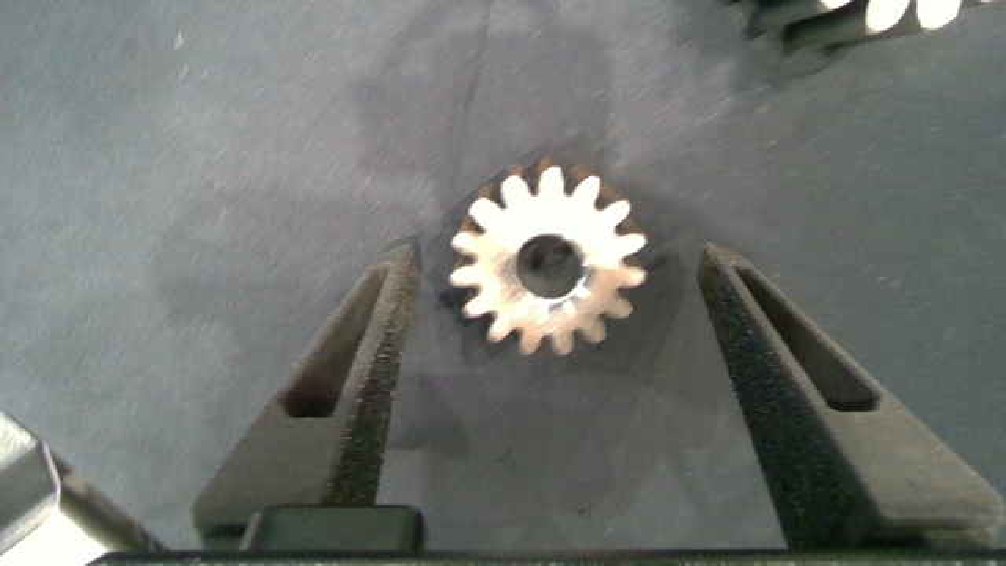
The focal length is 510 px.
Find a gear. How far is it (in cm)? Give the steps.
Position in the image: (550, 219)
Edges: (547, 169), (547, 337)
Apparent size = 337 - 169 = 168 px
True size ~ 3.7 cm
Distance from the camera = focal length * true size / apparent size = 510 * 3.7 / 168 = 11.2 cm
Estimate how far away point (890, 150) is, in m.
0.125
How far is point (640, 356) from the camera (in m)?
0.144
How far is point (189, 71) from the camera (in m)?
0.120
